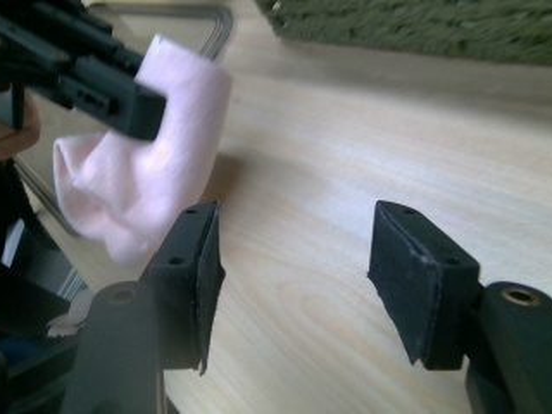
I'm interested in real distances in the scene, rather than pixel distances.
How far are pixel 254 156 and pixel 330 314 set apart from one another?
97 mm

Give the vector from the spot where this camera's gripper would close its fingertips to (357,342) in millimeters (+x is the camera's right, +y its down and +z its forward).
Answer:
(26, 44, 28)

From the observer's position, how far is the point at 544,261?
0.400ft

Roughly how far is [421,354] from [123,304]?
0.058 m

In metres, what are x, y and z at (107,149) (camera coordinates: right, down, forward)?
(-0.074, -0.025, 0.161)

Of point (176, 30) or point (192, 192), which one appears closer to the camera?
point (192, 192)

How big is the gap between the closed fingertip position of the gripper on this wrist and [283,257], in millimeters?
61

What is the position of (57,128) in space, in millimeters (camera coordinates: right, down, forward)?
(-212, -76, 355)

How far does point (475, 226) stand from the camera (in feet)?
0.447

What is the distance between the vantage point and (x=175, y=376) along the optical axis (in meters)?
0.175

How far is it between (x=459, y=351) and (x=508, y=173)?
0.089 metres

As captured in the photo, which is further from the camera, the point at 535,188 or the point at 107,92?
the point at 107,92

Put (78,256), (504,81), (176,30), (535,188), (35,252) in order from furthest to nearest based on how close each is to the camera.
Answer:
(35,252)
(176,30)
(78,256)
(504,81)
(535,188)

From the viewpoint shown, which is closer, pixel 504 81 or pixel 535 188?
pixel 535 188

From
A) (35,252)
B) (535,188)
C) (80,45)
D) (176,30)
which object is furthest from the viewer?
(35,252)

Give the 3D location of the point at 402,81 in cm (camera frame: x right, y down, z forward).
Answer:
(5.9, -5.9, 17.7)

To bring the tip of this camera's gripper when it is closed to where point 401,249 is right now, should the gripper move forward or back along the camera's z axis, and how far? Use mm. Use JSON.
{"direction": "back", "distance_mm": 28}

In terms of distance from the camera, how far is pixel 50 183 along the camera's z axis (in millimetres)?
310

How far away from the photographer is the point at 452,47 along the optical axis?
6.37 inches

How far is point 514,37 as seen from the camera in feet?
0.462

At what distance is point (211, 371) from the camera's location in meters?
0.166

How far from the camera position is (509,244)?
12.9 centimetres

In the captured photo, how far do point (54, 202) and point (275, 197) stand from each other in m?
0.204

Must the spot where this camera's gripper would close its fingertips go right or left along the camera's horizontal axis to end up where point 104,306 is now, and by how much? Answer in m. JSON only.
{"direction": "left", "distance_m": 0.035}

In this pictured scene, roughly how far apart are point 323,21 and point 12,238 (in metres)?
1.469

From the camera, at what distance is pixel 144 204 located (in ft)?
0.542
